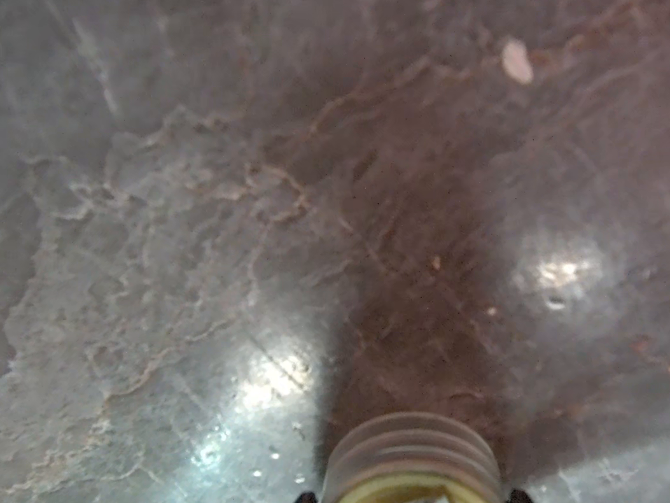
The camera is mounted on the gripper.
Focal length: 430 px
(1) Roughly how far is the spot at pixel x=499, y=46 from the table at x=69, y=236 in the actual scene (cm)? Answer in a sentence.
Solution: The straight-line distance between the spot at pixel x=499, y=46 and the table at x=69, y=236 is 7.9 cm.
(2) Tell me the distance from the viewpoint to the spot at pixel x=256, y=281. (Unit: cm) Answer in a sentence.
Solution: The distance from the camera to the spot at pixel x=256, y=281 is 8.3 cm.
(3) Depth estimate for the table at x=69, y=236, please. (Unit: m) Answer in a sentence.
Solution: Looking through the camera, the table at x=69, y=236 is about 0.086 m away.
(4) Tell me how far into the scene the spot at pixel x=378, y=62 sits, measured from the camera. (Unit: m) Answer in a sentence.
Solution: The spot at pixel x=378, y=62 lies at roughly 0.066 m from the camera.
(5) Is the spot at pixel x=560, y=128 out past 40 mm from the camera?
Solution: yes
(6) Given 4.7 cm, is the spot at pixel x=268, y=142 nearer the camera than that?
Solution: no
